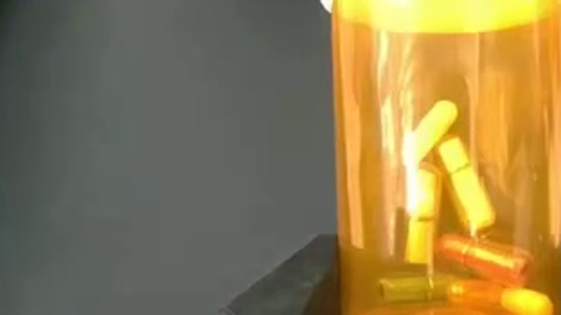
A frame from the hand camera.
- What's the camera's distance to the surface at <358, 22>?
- Approximately 9.3 cm.
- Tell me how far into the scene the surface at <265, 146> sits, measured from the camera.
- It's about 32.7 cm away.
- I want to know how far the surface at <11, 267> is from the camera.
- Its depth is about 29.3 cm.
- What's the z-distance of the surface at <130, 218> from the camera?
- Close to 30.5 cm.
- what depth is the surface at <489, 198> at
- Close to 8.6 cm.
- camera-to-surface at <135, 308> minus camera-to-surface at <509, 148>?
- Looks like 19.3 cm.
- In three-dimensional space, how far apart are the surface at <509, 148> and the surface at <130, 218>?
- approx 24.6 cm
